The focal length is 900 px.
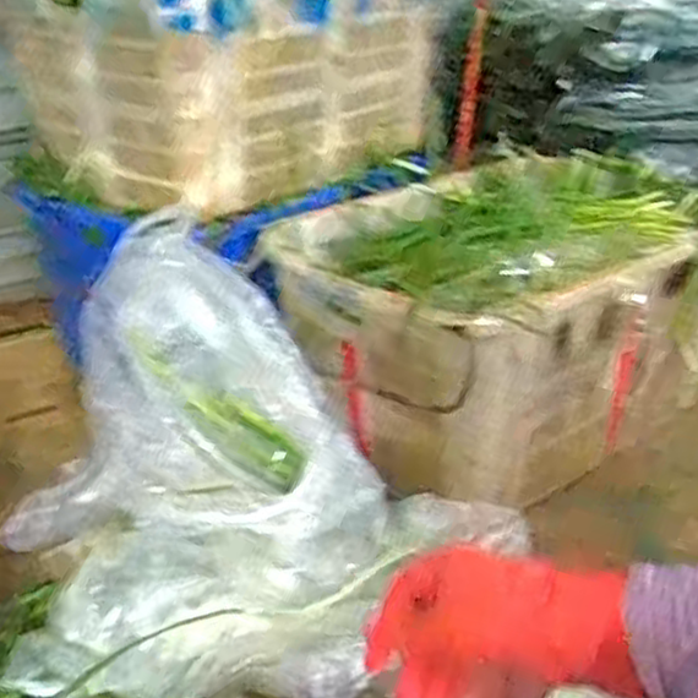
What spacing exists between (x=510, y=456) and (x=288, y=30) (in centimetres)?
63.8

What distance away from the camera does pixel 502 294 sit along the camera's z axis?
1046 mm

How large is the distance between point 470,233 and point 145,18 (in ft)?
1.70

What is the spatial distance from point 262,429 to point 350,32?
60.9 centimetres

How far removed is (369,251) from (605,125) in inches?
22.17

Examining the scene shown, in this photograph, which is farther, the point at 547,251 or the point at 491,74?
the point at 491,74

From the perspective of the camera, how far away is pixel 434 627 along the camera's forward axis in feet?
1.66

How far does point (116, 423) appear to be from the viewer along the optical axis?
1.11 meters

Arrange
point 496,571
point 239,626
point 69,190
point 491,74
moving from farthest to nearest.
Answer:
point 491,74
point 69,190
point 239,626
point 496,571

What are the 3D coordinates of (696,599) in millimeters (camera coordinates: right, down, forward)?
(165, 119, 429)

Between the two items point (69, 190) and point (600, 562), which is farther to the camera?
point (69, 190)

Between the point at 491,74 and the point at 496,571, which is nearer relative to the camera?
the point at 496,571

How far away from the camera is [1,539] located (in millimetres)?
1147

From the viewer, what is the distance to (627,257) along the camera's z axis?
1.17 m

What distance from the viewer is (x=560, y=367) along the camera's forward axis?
111.4 centimetres

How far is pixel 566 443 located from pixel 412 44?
68.1 cm

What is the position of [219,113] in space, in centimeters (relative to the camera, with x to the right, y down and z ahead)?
(-17.0, -31.1, 119.6)

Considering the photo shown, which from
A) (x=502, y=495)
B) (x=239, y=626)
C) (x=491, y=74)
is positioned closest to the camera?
(x=239, y=626)

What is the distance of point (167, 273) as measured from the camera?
3.429 feet

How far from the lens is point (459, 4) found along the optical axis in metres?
1.76

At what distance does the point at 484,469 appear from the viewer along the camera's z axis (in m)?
1.16

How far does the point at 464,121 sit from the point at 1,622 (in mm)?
1218

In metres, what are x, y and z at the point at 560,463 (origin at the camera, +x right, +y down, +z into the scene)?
(0.285, 0.154, 1.215)
